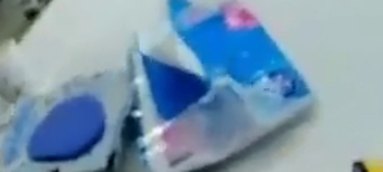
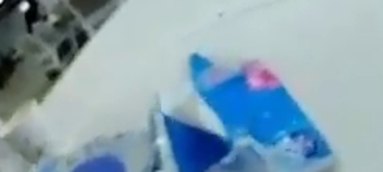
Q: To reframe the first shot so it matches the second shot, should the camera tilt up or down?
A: up
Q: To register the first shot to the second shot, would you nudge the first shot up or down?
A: down
